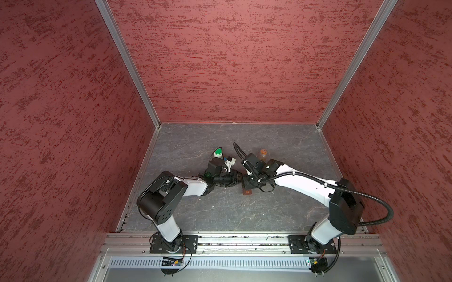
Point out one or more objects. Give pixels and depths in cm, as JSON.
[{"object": "white slotted cable duct", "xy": [302, 262], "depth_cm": 72.3}, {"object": "aluminium front rail", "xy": [114, 244], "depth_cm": 78.0}]
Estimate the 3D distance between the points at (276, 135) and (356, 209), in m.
0.744
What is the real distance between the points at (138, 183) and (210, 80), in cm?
73.2
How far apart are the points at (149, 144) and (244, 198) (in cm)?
75.3
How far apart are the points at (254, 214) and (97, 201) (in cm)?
70.5
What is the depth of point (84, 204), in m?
0.660
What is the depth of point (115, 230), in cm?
84.6
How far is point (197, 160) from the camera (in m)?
1.049
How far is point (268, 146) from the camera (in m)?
1.110
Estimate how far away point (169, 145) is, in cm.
111.4
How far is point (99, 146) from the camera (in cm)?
72.8
